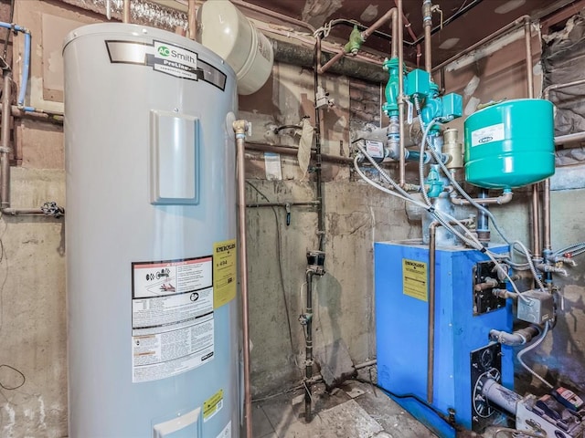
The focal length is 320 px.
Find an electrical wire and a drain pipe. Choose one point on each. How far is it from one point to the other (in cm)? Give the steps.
Electrical wire: pixel (281, 272), depth ~ 145.7 cm
Drain pipe: pixel (318, 146), depth ~ 147.7 cm
Gap across the image ~ 59.6 cm
Depth gap = 147.7 - 145.7 = 2.0 cm
Distance = sqrt(gap across the image**2 + depth gap**2) = sqrt(59.6**2 + 2.0**2) = 59.6 cm
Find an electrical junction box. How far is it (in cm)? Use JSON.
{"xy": [535, 307], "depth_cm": 119.9}
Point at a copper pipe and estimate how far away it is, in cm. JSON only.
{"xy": [531, 96], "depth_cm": 134.1}
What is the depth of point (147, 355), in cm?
77.5
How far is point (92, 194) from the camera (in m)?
0.782
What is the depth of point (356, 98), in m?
1.700
